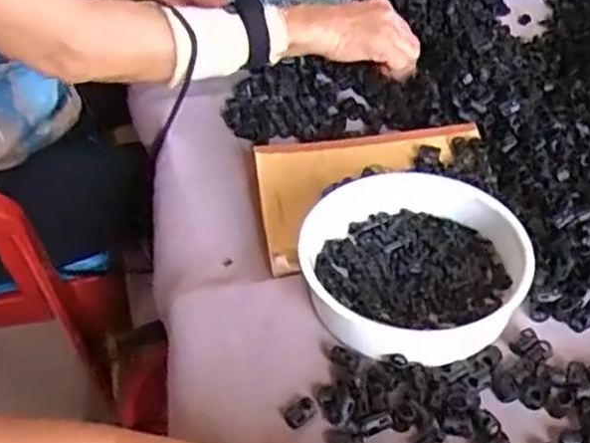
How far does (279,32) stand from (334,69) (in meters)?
0.11

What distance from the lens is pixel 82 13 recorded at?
57.6cm

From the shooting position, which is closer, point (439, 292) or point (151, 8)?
point (439, 292)

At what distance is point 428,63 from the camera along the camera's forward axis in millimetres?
729

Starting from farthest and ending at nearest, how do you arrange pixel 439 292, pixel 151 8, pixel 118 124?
1. pixel 118 124
2. pixel 151 8
3. pixel 439 292

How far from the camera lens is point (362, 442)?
0.43 m

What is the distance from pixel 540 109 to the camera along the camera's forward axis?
65.9cm

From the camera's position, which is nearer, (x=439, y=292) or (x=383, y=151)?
(x=439, y=292)

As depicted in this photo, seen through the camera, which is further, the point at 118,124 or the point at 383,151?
the point at 118,124

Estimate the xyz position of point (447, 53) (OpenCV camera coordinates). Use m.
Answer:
(0.164, -0.179, 0.734)

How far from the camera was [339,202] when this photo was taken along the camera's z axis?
55.2 centimetres

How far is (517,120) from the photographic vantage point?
0.64 metres

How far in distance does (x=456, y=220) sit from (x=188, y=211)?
22.1 cm

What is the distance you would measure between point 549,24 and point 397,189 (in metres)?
0.42

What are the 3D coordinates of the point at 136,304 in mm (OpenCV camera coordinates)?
(-183, 98, 864)

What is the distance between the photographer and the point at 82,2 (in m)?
0.58

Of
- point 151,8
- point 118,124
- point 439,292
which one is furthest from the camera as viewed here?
point 118,124

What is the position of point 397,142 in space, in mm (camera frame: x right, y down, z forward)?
(96, -73, 638)

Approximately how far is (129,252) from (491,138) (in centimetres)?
45.1

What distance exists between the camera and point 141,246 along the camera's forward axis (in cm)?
85.9

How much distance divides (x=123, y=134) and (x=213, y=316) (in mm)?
403

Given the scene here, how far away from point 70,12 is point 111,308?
31.4 cm

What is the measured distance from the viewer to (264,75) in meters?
0.73
